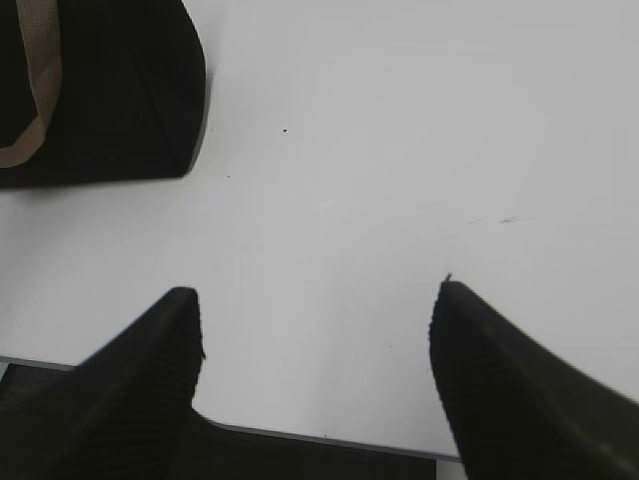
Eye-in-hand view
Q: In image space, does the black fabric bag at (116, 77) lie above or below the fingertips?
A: The black fabric bag at (116, 77) appears above the fingertips in the photo.
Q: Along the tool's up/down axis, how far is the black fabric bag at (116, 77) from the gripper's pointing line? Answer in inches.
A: It's 0.9 inches up.
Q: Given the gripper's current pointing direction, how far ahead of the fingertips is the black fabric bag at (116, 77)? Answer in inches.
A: 10.1 inches or so.
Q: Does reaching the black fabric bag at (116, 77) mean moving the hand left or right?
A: Left, no doubt.
